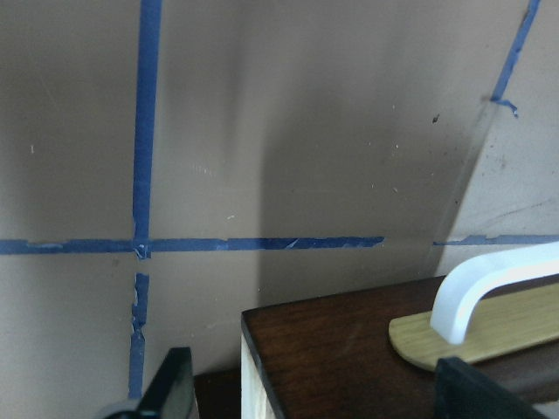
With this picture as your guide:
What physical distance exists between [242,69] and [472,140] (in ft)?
0.628

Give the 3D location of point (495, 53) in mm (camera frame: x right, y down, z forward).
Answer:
(150, -109, 284)

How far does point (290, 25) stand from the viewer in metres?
0.230

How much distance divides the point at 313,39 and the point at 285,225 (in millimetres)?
124

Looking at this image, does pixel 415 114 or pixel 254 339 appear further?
pixel 415 114

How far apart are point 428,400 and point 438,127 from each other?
19.3 cm

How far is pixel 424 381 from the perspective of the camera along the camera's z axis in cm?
19.0

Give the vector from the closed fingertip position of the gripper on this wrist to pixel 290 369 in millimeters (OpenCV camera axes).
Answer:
(-8, 18, 32)

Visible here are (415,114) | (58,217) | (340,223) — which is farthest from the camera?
(340,223)

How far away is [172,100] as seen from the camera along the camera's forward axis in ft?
0.743

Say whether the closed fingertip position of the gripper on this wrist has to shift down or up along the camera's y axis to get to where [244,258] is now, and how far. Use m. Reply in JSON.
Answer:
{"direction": "up", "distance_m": 0.022}

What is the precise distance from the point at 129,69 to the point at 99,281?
0.136 meters

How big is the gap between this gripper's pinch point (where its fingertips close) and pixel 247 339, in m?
0.065

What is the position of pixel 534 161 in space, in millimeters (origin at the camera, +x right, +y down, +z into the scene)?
(215, -41, 346)

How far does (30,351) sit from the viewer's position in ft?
0.877

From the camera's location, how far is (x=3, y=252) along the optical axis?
23.3 cm

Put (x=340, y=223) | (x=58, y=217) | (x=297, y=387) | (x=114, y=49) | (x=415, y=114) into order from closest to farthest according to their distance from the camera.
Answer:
(x=297, y=387) < (x=114, y=49) < (x=58, y=217) < (x=415, y=114) < (x=340, y=223)

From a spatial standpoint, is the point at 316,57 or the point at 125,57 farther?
the point at 316,57

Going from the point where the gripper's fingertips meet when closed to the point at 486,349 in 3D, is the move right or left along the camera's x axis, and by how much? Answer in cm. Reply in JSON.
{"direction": "right", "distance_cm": 8.9}

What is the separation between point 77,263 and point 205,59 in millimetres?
147

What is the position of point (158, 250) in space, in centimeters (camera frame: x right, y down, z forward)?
(-8.2, 2.8, 26.6)

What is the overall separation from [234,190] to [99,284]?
10.7 centimetres

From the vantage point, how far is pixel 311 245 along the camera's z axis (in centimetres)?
30.6

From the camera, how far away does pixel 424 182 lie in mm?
316

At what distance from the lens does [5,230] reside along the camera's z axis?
228mm

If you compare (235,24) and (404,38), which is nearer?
(235,24)

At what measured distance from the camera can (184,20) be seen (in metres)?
0.211
